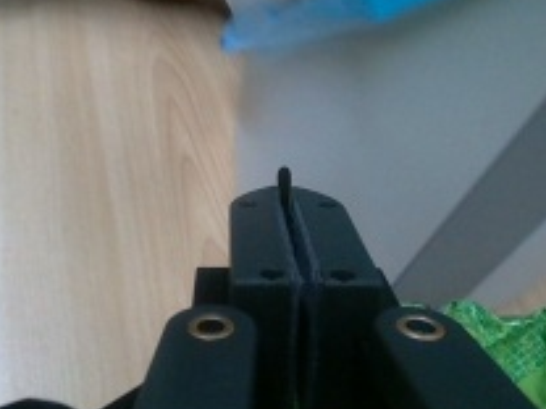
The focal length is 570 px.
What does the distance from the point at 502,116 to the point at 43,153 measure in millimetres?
236

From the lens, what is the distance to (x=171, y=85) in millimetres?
366

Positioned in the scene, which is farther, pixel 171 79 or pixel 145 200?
pixel 171 79

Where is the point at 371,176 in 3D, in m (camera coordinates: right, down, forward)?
(0.035, -0.010, 0.212)

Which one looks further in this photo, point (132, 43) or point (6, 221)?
point (132, 43)

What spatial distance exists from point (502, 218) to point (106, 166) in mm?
203

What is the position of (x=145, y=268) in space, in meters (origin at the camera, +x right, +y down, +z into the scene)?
(-0.064, 0.032, 0.280)

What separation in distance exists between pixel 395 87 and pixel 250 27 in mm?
77

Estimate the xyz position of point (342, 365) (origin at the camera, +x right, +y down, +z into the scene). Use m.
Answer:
(0.010, 0.023, 0.084)

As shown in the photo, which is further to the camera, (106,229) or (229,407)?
(106,229)

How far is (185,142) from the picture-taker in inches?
13.29

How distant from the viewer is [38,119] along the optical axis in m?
0.32

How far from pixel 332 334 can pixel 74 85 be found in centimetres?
31.0

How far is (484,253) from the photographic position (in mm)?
243

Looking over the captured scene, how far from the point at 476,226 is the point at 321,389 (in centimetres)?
16.0

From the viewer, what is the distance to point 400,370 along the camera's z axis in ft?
0.22

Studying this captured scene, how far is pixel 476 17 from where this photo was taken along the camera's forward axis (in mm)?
166

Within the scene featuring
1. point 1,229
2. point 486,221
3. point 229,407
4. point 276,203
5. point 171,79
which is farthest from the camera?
point 171,79

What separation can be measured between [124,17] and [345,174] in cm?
25.5

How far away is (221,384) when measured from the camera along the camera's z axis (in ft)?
0.21

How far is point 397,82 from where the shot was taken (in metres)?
0.18

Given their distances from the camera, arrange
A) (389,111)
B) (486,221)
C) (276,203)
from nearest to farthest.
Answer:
(276,203), (389,111), (486,221)

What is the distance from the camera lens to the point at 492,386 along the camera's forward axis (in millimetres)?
63
